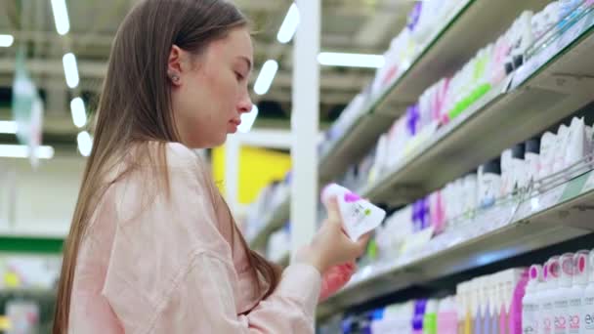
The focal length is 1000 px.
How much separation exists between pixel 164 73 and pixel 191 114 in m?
0.09

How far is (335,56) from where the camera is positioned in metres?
13.4

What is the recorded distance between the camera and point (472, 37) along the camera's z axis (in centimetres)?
376

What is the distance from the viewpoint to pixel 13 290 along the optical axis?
15641mm

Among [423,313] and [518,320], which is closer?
[518,320]

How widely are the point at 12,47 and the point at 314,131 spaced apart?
1056 cm

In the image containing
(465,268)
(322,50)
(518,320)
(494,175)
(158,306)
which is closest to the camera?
(158,306)

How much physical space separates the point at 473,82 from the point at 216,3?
1610 millimetres

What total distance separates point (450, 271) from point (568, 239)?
3.47ft

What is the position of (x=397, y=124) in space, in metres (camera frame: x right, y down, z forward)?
(0.44, -0.19, 4.42)

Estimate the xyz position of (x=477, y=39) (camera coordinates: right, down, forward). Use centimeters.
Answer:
(68, -48, 378)

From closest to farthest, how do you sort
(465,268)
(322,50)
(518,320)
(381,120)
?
(518,320) → (465,268) → (381,120) → (322,50)

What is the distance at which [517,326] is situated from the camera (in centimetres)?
259

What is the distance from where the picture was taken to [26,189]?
1789cm

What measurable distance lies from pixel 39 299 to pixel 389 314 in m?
13.0

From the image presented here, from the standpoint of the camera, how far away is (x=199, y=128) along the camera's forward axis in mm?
1760

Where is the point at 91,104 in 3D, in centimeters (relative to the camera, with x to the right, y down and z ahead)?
(-42, -13, 207)

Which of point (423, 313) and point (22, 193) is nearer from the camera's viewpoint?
point (423, 313)

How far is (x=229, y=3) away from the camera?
6.06 ft

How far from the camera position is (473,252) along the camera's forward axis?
350 centimetres

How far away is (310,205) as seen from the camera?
520 centimetres

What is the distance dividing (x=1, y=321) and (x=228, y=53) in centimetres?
1481

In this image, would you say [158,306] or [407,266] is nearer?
[158,306]
